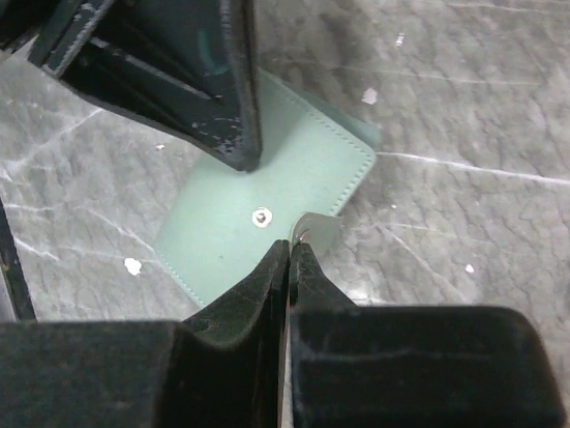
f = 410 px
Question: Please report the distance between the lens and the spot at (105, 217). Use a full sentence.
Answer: From where the picture was taken, the spot at (105, 217) is about 23.6 centimeters away.

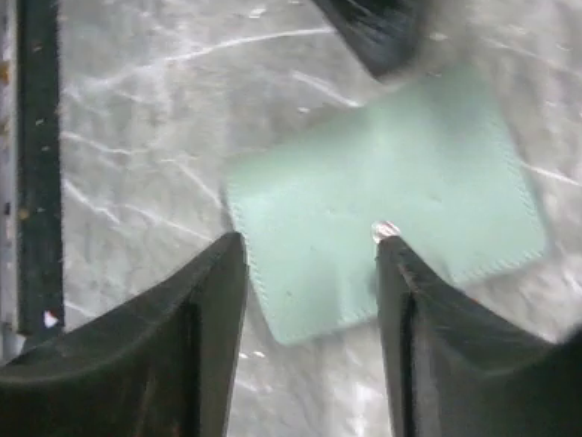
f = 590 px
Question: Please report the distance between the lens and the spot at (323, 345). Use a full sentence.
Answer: From where the picture was taken, the spot at (323, 345) is about 24.6 centimeters away.

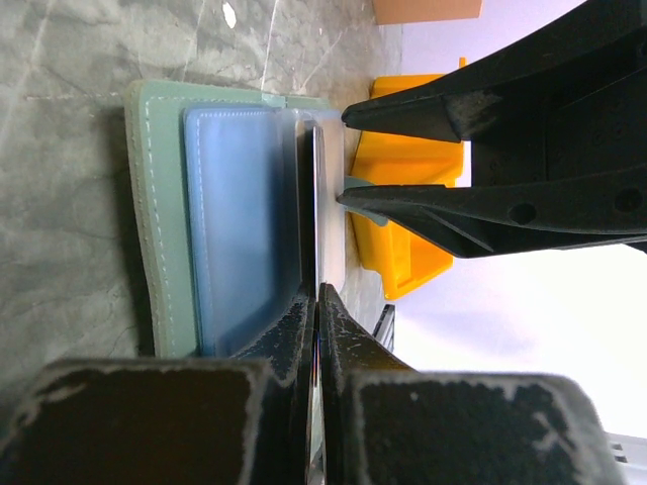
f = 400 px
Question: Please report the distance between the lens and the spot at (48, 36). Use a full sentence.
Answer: From where the picture was taken, the spot at (48, 36) is about 6.7 centimeters away.

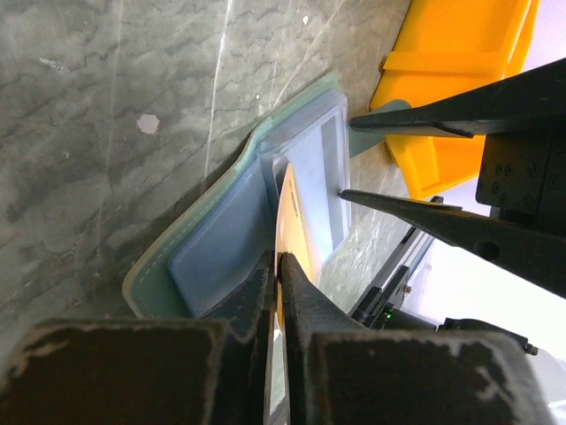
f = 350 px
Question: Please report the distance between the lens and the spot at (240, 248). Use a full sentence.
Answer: From where the picture was taken, the spot at (240, 248) is about 14.1 centimeters away.

